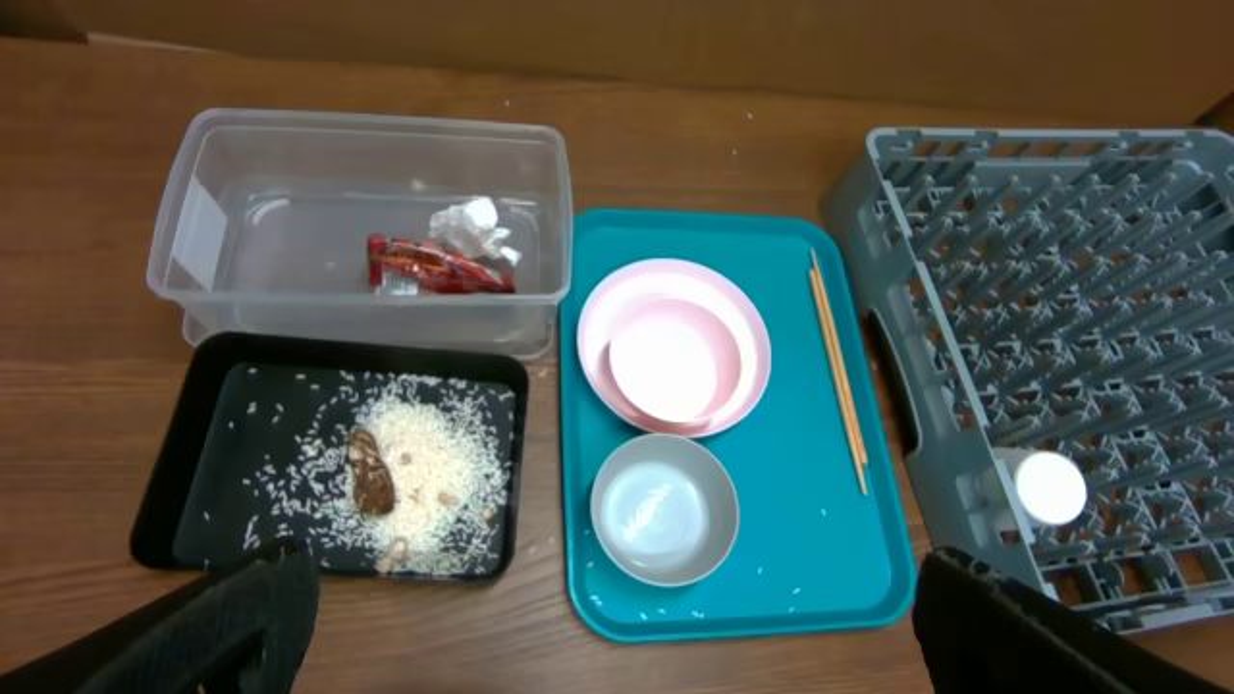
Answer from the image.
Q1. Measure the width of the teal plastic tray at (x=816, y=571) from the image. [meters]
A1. 0.305 meters

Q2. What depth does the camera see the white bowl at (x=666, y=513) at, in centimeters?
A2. 53.5 centimeters

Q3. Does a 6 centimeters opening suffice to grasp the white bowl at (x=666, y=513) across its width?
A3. no

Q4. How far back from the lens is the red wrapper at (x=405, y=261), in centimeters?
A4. 56.6 centimeters

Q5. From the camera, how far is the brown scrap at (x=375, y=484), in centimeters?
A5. 48.8 centimeters

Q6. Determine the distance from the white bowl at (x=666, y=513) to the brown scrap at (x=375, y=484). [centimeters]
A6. 23.8 centimeters

